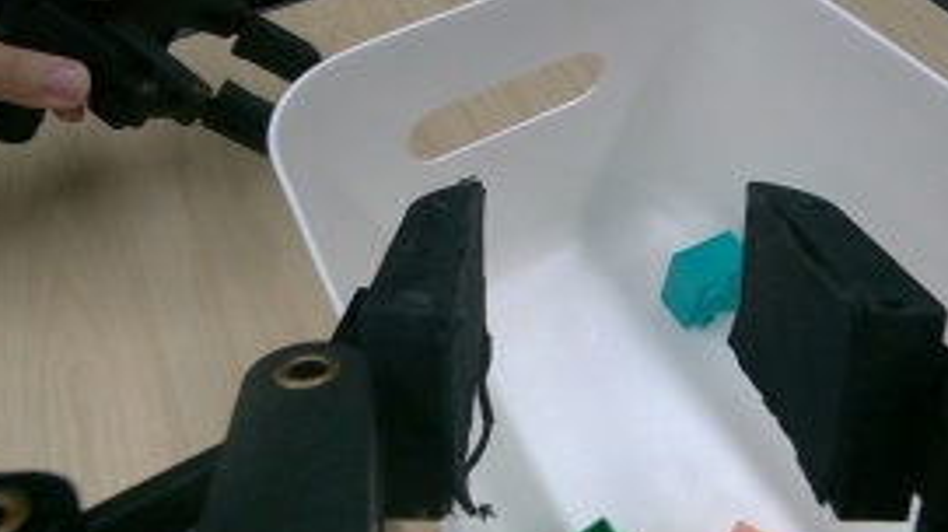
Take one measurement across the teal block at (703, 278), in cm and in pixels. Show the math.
Actual size ≈ 3.9 cm
Edge pixels: (703, 239), (703, 327)
Size in the image = 327 - 239 = 88 px
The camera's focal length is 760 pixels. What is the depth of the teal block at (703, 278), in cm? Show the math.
Depth = focal length × actual size / size in the image = 760 × 3.9 / 88 = 33.7 cm
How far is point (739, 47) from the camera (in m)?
0.29
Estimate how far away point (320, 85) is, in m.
0.23
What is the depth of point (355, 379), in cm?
6.6
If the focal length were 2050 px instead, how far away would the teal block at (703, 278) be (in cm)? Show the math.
Depth = focal length × actual size / size in the image = 2050 × 3.9 / 88 = 90.9 cm
